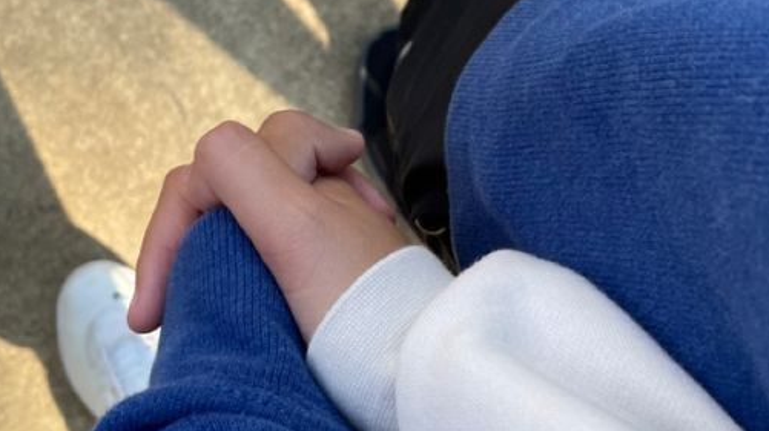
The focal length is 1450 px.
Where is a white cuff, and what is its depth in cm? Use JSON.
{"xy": [375, 341], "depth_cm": 64.0}
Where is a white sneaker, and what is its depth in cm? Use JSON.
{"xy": [102, 336], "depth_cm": 103.7}
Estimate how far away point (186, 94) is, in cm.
110.3
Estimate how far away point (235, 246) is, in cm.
69.3
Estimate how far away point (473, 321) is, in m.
0.574
